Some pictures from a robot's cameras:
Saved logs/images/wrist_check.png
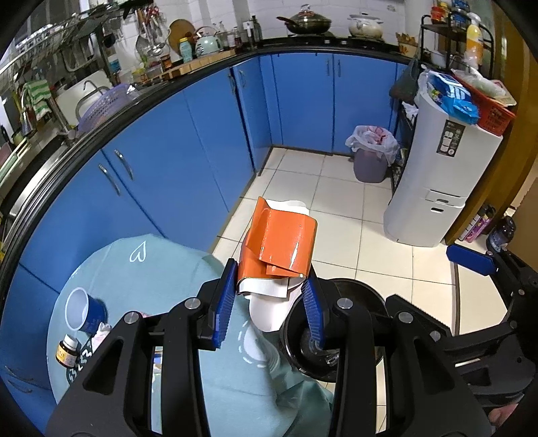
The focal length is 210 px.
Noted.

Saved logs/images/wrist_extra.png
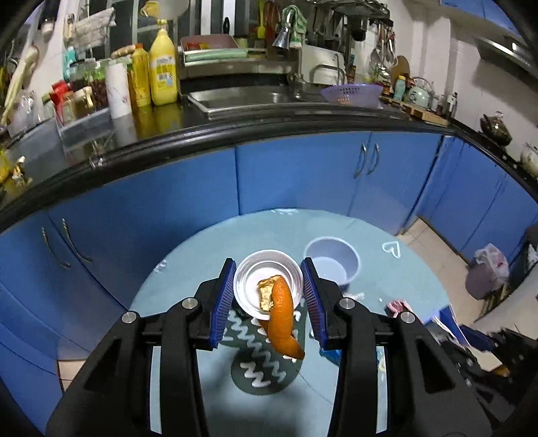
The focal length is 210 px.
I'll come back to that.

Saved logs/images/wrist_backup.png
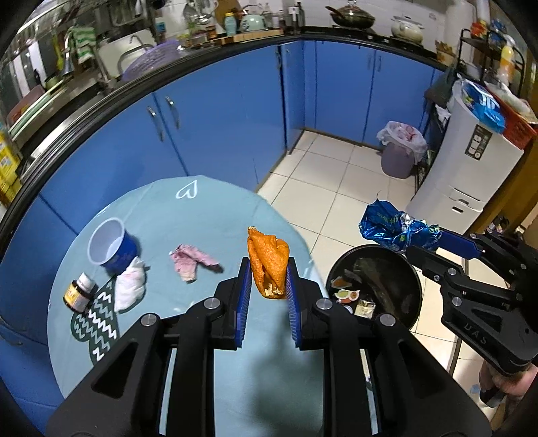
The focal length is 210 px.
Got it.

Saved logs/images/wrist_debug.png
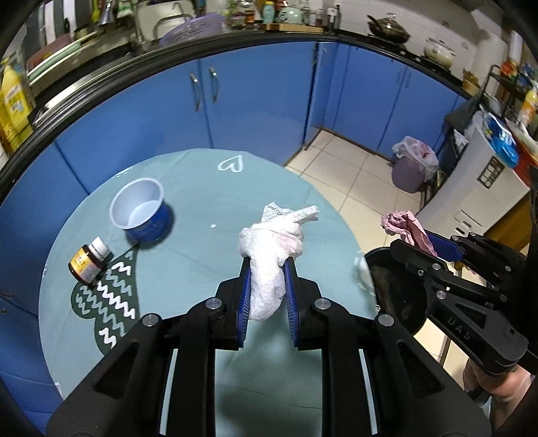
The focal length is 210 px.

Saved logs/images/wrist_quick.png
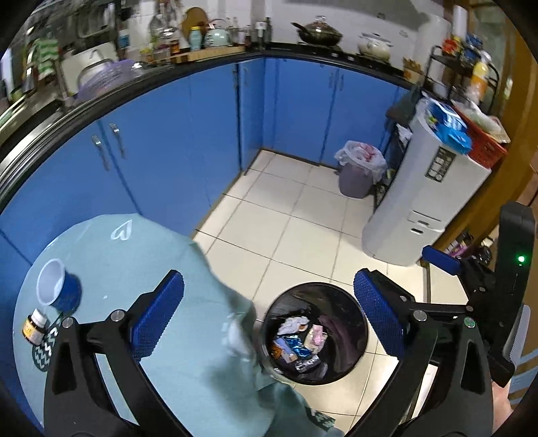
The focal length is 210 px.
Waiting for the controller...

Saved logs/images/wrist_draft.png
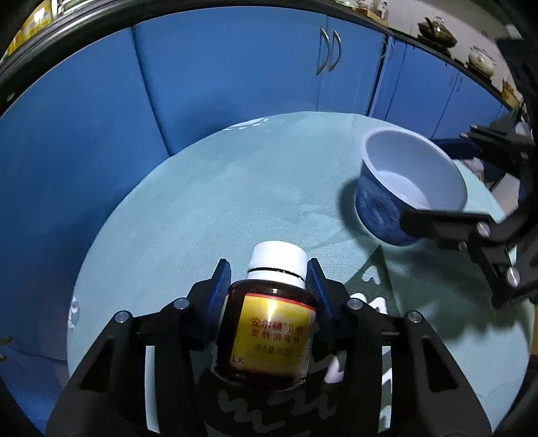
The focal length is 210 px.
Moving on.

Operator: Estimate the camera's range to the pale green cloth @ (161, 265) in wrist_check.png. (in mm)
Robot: 318 millimeters or so.
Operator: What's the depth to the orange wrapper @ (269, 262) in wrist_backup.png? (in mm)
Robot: 110 millimeters.
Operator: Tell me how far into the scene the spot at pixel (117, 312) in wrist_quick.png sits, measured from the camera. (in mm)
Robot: That's 63 millimeters.
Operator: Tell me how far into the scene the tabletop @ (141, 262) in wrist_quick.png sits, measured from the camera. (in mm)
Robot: Roughly 275 millimeters from the viewpoint.
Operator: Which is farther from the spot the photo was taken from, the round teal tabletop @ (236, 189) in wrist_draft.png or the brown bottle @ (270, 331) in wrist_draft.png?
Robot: It would be the round teal tabletop.
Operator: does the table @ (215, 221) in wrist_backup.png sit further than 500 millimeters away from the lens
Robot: no
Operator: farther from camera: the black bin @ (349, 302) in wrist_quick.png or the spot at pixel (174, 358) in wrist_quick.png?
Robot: It would be the black bin @ (349, 302) in wrist_quick.png.
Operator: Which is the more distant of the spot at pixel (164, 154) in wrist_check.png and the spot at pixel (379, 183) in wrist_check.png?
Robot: The spot at pixel (379, 183) in wrist_check.png sits farther back.
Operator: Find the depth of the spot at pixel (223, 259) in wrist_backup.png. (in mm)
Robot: 272 millimeters or so.
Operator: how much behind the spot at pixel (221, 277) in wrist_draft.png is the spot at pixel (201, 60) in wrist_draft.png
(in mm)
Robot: by 63 millimeters
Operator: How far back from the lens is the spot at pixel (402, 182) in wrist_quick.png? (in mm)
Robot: 708 millimeters, roughly.
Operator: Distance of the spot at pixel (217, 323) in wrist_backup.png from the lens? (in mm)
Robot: 71 millimeters, roughly.
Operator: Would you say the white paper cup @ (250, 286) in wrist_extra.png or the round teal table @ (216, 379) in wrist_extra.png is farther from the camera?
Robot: Farther: the round teal table
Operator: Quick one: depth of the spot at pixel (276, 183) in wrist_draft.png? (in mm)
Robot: The depth is 171 millimeters.
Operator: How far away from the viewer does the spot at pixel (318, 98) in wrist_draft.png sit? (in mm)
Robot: Around 417 millimeters.
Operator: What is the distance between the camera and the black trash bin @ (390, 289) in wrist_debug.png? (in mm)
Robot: Depth: 503 millimeters.
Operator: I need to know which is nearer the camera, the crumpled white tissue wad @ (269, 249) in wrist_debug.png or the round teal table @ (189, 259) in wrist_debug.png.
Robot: Pretty sure it's the crumpled white tissue wad.
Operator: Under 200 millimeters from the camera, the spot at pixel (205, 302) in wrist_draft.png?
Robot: yes
